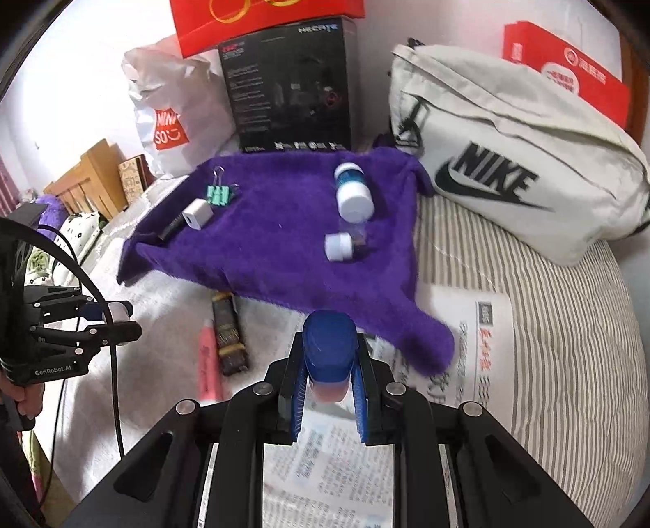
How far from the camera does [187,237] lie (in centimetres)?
28.9

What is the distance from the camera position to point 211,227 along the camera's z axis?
0.966 feet

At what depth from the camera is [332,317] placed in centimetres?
10.9

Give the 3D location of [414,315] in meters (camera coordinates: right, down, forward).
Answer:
(0.059, 0.033, 0.155)

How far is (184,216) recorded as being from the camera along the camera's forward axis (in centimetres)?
30.4

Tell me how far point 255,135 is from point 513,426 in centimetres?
52.3

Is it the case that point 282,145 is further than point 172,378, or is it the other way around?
point 282,145

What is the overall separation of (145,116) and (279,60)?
0.290 metres

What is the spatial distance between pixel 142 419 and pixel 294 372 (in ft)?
0.601

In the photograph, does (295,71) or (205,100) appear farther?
(205,100)

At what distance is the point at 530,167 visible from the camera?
174mm

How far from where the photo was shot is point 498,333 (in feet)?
0.532

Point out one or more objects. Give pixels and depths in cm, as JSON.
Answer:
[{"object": "blue-capped bottle", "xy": [329, 349], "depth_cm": 9.6}]

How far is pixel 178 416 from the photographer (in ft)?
0.184

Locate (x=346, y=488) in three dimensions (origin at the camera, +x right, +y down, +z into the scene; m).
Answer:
(0.013, 0.138, 0.109)

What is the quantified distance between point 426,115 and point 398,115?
46 mm

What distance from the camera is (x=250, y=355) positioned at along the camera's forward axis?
7.32 inches

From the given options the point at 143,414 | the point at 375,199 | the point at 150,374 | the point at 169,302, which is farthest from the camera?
the point at 375,199
